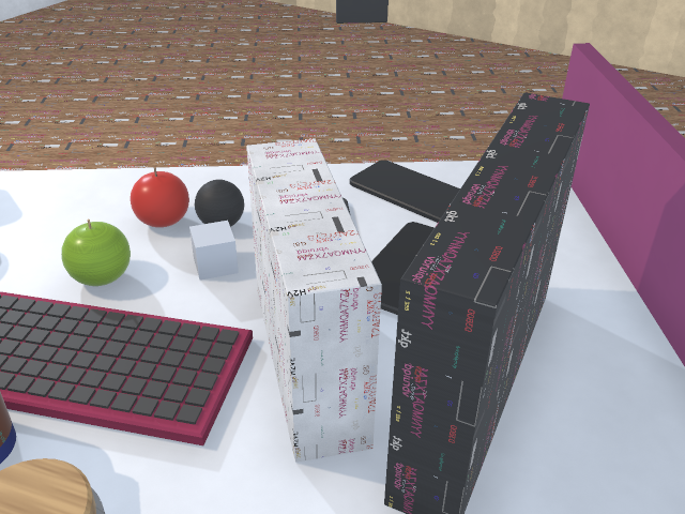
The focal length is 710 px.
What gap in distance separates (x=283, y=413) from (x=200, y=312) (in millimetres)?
159

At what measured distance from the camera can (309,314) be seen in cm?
46.7

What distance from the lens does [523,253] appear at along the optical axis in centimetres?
43.4

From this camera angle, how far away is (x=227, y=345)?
634 millimetres

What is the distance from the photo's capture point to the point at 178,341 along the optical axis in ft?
2.091

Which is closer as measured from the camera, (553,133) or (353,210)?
(553,133)

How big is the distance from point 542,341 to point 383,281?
16.4 cm

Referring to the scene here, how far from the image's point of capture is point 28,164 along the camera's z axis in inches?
103.23

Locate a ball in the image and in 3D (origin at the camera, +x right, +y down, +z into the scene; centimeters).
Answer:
[219,202], at (-13.6, -6.0, 78.0)

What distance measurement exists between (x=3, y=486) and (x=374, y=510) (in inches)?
10.23

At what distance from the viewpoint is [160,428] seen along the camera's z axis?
22.05 inches

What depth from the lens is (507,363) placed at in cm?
52.5

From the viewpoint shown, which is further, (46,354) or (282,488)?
(46,354)

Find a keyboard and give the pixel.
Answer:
(103, 363)

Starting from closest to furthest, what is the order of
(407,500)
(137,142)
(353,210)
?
1. (407,500)
2. (353,210)
3. (137,142)

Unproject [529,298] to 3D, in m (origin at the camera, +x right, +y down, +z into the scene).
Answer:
(0.143, 0.032, 0.548)

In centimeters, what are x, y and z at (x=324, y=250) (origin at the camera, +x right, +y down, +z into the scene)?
(-1.2, -0.5, 49.6)

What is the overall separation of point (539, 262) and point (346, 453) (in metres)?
0.212

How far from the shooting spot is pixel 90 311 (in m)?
0.670

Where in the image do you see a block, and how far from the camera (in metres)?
[214,250], 0.723 metres
